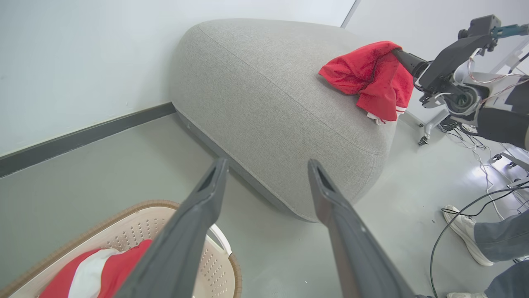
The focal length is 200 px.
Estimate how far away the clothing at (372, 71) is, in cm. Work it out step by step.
True size ~ 15.4 cm
Edges: (350, 52), (408, 102)
Size in the image = sqrt((408 - 350)**2 + (102 - 52)**2) = 77 px
Depth = focal length * true size / size in the image = 200 * 15.4 / 77 = 40.0 cm
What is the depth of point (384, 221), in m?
0.74
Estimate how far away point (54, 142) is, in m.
0.42
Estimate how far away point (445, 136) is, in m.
1.75
